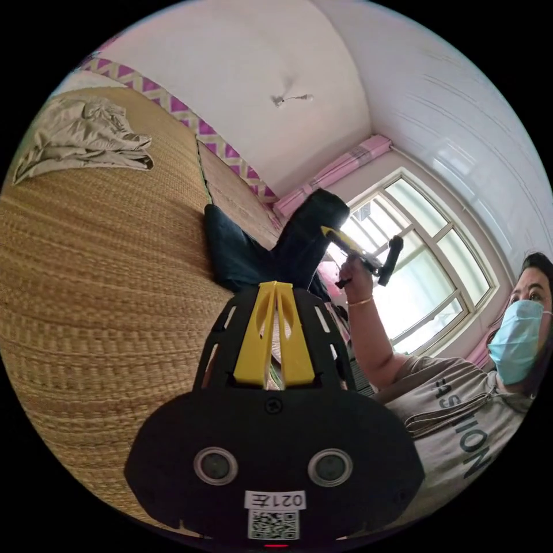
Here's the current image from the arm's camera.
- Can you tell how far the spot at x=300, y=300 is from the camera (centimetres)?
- 10.3 cm
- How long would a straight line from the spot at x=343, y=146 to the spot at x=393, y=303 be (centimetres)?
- 276.0 cm
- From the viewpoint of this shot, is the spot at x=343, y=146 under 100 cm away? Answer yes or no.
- No
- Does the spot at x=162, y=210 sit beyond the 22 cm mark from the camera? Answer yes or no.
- Yes
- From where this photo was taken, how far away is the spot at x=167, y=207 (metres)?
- 0.329 m
